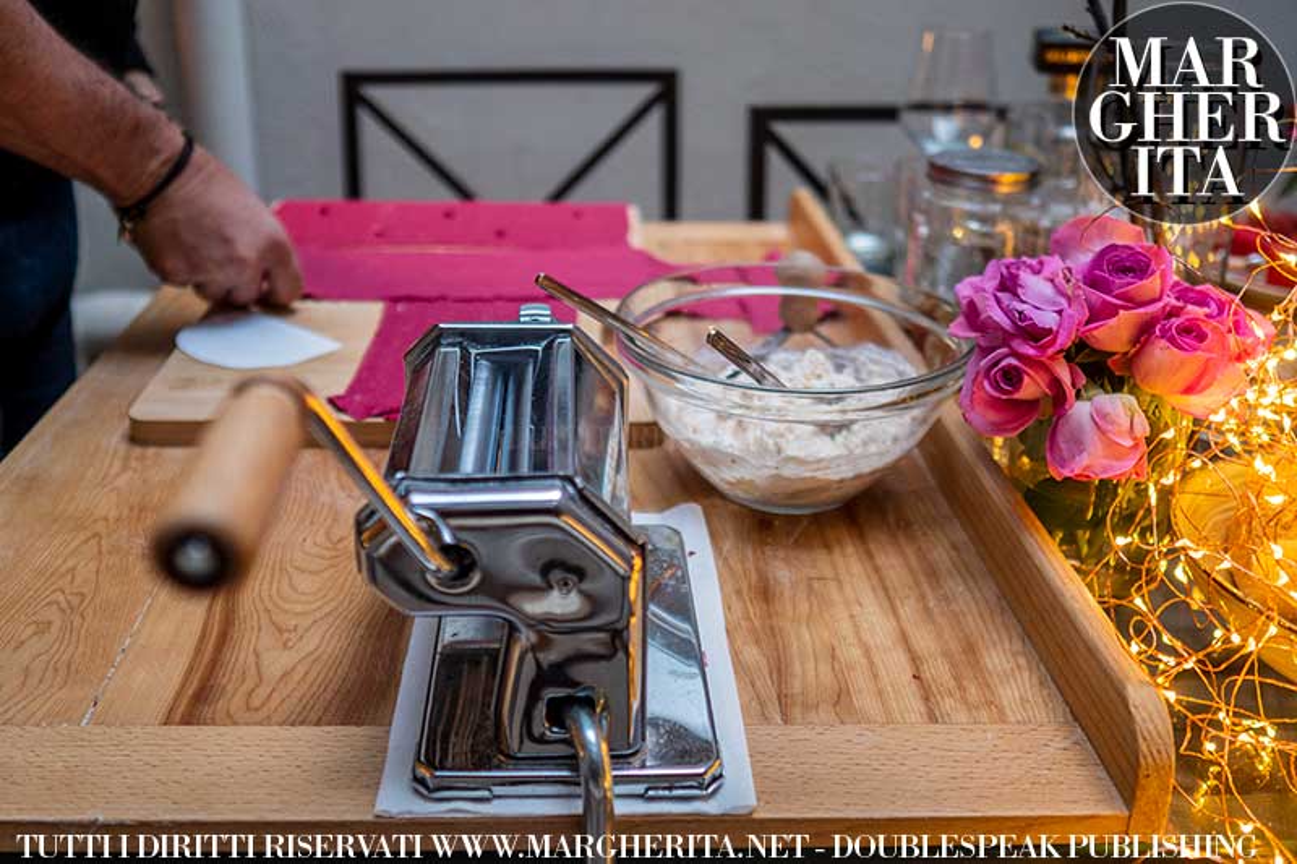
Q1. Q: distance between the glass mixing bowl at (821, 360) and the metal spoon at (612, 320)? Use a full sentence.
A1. The glass mixing bowl at (821, 360) and the metal spoon at (612, 320) are 0.6 ft apart.

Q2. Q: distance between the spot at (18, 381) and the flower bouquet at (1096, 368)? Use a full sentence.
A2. The spot at (18, 381) and the flower bouquet at (1096, 368) are 3.5 ft apart.

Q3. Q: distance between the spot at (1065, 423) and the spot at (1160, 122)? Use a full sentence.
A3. The spot at (1065, 423) and the spot at (1160, 122) are 1.0 ft apart.

